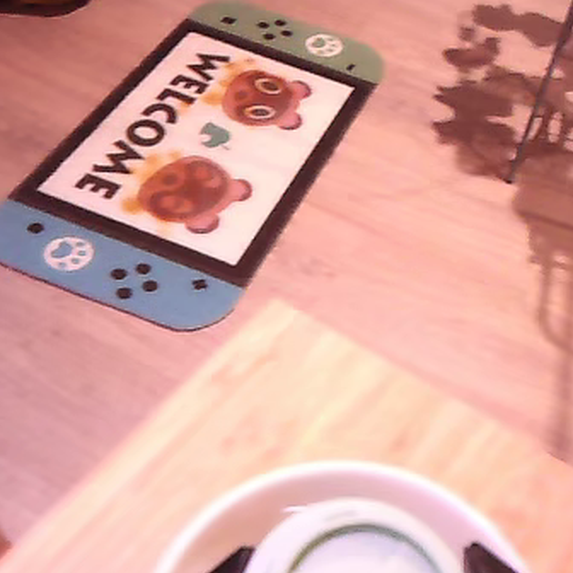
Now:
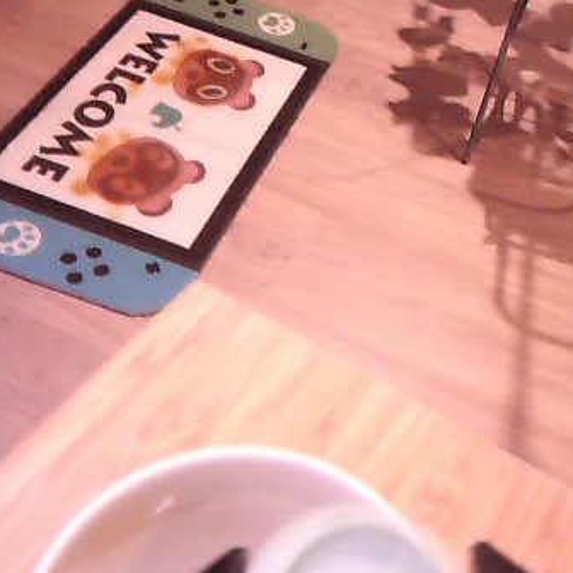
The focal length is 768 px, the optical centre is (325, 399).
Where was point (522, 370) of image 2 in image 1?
[566, 391]
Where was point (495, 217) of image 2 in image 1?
[539, 237]
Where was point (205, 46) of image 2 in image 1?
[254, 67]
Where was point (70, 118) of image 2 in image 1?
[122, 137]
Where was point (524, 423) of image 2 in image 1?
[567, 444]
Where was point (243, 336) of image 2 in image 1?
[318, 354]
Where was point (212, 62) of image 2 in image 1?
[260, 83]
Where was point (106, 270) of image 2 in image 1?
[154, 285]
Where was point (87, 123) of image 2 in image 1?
[138, 142]
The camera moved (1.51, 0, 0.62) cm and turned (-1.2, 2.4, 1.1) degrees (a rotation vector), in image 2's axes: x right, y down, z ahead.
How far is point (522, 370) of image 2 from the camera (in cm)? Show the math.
Match in image 1: (566, 391)
Lens distortion: small
Corrected for the turn = (566, 391) rotated by (1.2, -2.4, -1.1) degrees = (531, 371)
Parallax in x = 531 - 522 = 9 px, too small to triangulate
Depth ≈ 122.1 cm
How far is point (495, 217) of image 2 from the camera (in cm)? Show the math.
Match in image 1: (539, 237)
Lens distortion: small
Corrected for the turn = (539, 237) rotated by (1.2, -2.4, -1.1) degrees = (502, 218)
Parallax in x = 502 - 495 = 7 px, too small to triangulate
Depth ≈ 140.5 cm
